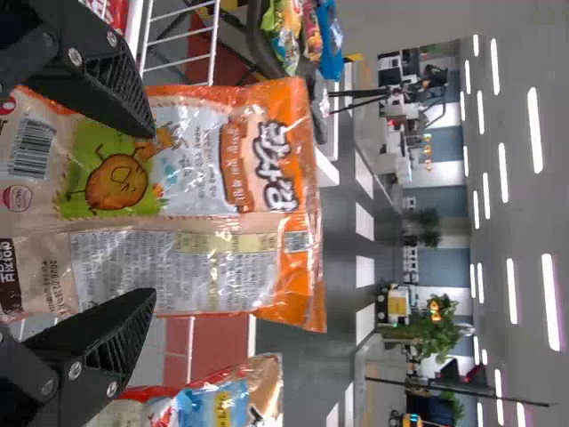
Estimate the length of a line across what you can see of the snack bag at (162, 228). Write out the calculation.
Actual size ≈ 12.9 cm
Edge pixels: (162, 86), (162, 314)
Size in the image = 314 − 86 = 228 px
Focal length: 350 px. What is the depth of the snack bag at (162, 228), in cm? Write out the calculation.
Distance from the camera = focal length × actual size ÷ size in the image = 350 × 12.9 ÷ 228 = 19.8 cm
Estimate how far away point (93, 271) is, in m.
0.185
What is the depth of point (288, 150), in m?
0.226
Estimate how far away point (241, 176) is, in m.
0.202
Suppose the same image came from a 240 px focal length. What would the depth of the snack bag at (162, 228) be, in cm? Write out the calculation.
Distance from the camera = focal length × actual size ÷ size in the image = 240 × 12.9 ÷ 228 = 13.6 cm
